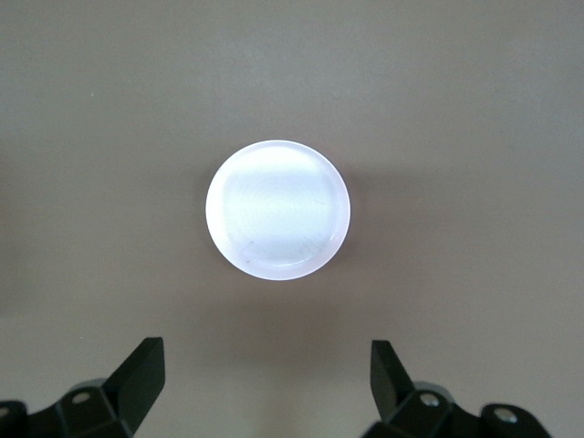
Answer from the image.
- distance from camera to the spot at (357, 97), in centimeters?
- about 43.1 cm
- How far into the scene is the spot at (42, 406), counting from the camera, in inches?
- about 21.7 in
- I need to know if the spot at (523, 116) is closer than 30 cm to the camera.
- no
